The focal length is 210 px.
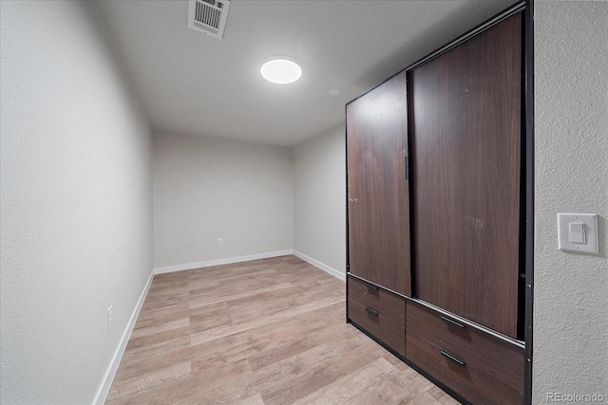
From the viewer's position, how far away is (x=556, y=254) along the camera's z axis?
0.76 meters

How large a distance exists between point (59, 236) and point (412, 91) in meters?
2.08

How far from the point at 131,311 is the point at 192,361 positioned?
0.87 meters

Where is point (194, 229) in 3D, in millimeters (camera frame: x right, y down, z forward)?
(-1922, 466, 3666)

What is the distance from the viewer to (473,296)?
3.84 feet

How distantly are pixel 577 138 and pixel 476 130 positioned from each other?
0.46 metres

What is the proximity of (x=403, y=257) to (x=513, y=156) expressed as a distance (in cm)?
86

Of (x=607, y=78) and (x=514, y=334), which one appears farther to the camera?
(x=514, y=334)

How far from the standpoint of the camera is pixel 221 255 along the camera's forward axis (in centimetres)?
388

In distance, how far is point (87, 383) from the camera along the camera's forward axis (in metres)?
1.06

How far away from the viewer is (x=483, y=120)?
3.66 ft

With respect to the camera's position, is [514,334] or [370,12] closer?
[514,334]

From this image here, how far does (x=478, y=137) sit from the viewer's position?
1136 millimetres

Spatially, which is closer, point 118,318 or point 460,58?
point 460,58

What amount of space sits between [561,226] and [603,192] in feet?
0.48

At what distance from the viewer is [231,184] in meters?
3.95

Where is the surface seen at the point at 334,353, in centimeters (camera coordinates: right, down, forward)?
(24, 119, 165)

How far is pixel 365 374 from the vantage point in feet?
4.78

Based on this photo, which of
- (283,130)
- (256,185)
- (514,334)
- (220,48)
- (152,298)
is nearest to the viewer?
(514,334)

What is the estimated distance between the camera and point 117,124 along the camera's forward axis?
1587 millimetres

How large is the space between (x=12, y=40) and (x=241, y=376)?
193 centimetres

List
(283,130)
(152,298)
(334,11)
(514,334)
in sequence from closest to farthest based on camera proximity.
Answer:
(514,334) → (334,11) → (152,298) → (283,130)

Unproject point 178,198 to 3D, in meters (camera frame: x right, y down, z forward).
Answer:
(-2.12, -0.06, 3.53)
